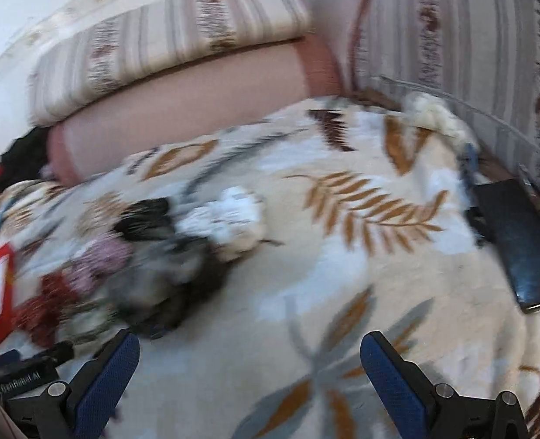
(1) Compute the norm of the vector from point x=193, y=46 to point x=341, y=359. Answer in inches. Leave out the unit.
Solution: 23.6
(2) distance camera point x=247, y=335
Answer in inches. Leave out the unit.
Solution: 7.0
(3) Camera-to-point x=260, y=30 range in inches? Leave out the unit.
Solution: 19.0
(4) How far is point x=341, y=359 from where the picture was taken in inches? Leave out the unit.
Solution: 5.9
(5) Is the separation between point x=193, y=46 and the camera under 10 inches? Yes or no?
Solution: No.
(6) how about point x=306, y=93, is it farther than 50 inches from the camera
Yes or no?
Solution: No.
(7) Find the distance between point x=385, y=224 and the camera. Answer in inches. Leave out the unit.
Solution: 9.6
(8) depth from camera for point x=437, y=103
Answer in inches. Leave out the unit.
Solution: 11.3
